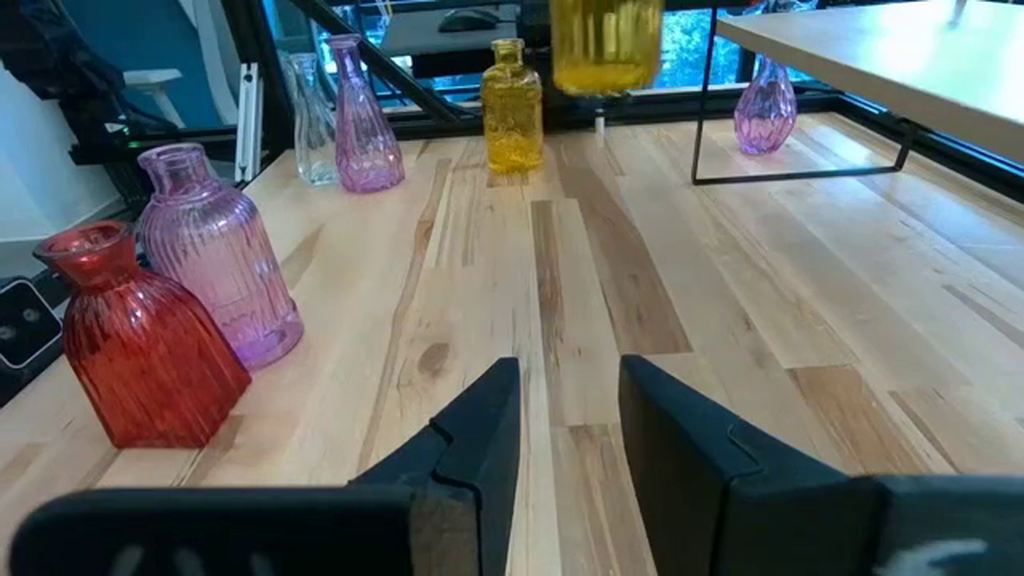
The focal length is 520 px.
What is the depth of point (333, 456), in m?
0.26
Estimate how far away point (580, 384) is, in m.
0.29
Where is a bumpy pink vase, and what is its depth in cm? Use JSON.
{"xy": [765, 109], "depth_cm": 53.8}
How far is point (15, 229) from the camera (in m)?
2.27
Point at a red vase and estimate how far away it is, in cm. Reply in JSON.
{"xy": [157, 368], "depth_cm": 24.8}
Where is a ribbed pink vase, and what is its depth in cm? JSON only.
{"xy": [200, 232], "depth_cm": 27.3}
